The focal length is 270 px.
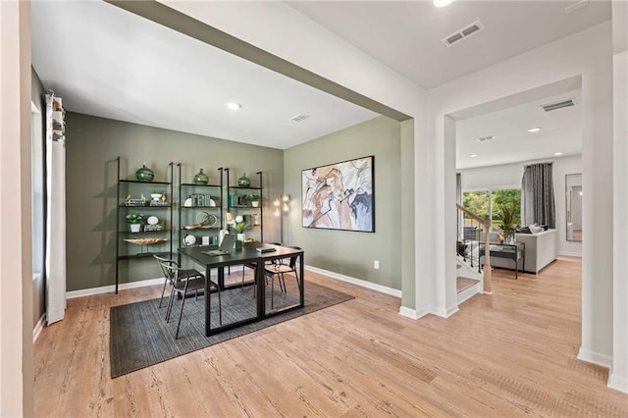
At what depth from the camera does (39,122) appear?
3.02m

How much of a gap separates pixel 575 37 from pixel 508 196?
24.3ft

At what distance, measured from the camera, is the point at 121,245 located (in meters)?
4.21

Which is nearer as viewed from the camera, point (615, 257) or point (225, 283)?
point (615, 257)

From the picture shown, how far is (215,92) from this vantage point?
10.6ft

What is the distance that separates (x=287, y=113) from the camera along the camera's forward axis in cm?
394

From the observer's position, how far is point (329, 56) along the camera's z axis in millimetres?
2258

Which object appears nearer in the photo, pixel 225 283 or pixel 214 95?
pixel 214 95

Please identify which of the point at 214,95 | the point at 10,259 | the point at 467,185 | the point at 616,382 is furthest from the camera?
the point at 467,185

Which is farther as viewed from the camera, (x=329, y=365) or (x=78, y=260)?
(x=78, y=260)

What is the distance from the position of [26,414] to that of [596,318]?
11.2 feet

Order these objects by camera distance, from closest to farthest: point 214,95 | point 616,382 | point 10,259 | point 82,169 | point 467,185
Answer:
point 10,259 → point 616,382 → point 214,95 → point 82,169 → point 467,185

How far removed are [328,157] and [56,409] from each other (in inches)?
173

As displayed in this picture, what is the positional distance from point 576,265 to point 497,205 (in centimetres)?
303

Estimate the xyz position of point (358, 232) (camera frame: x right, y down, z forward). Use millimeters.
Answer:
(742, 383, 4488)

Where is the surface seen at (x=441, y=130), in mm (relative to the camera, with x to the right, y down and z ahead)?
(1485, -923, 3158)

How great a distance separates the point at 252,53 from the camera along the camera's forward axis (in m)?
1.89

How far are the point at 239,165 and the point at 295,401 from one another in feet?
14.6

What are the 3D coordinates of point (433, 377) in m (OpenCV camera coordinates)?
(0.89, 1.26, 2.03)

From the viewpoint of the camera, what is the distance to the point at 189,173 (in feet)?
15.9

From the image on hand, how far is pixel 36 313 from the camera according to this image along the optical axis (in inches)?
108

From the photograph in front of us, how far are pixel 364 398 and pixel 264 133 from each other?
4267 millimetres

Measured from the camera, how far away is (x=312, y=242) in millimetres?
5410
